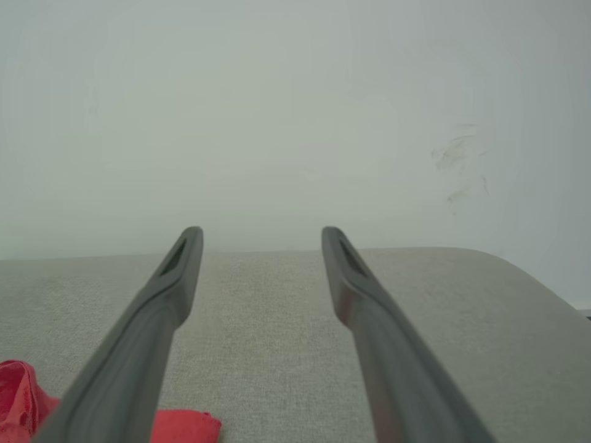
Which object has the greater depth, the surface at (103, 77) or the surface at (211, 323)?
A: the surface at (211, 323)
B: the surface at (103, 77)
B
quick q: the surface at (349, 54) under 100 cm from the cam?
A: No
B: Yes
B
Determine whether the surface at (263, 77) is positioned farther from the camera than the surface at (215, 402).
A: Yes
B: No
A
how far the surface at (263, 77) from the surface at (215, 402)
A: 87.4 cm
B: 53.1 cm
B
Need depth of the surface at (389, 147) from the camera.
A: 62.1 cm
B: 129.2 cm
A
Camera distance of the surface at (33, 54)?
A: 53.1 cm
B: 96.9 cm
A
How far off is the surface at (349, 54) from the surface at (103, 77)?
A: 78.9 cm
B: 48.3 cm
B
